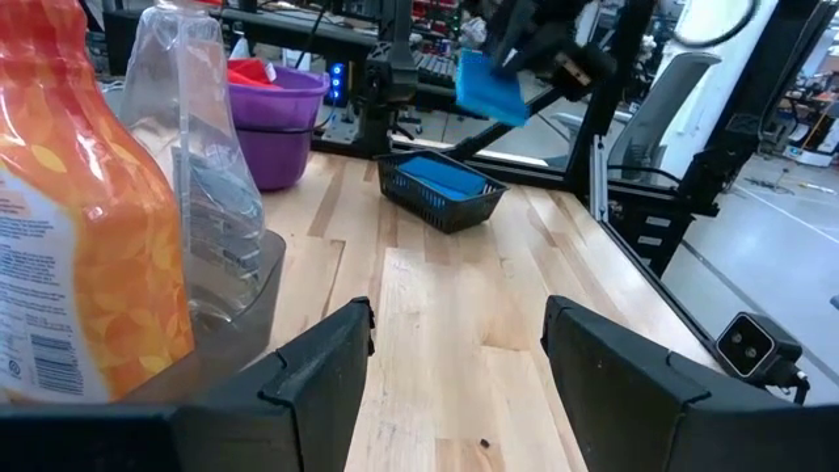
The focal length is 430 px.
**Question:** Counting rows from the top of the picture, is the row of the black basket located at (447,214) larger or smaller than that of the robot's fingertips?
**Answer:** smaller

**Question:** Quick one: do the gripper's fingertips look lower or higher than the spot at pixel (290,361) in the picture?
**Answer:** higher

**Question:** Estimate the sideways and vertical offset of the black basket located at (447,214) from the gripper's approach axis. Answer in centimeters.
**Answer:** 1.8 centimeters right, 8.8 centimeters down

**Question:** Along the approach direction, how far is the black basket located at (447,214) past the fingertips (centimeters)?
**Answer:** ~39.0 centimeters

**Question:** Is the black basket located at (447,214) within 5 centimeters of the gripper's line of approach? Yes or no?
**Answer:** no

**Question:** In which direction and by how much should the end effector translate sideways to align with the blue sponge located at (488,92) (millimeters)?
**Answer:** 49 millimeters right

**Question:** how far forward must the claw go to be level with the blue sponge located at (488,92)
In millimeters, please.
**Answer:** ~318 millimeters

